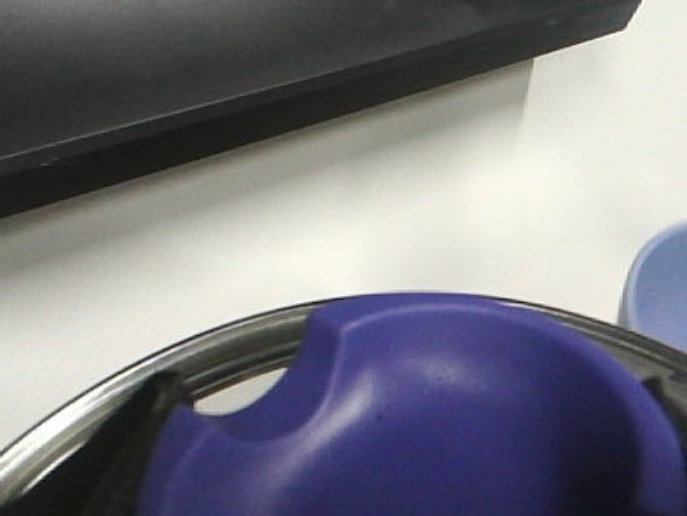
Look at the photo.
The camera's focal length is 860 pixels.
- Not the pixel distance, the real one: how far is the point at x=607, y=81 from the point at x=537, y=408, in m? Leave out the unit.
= 0.505
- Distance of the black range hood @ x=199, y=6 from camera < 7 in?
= No
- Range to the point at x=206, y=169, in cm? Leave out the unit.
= 41.0
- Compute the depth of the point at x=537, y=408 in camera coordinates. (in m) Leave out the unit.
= 0.100
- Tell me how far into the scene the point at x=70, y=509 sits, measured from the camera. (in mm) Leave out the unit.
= 79
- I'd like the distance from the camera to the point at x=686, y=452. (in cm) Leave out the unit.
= 8.8
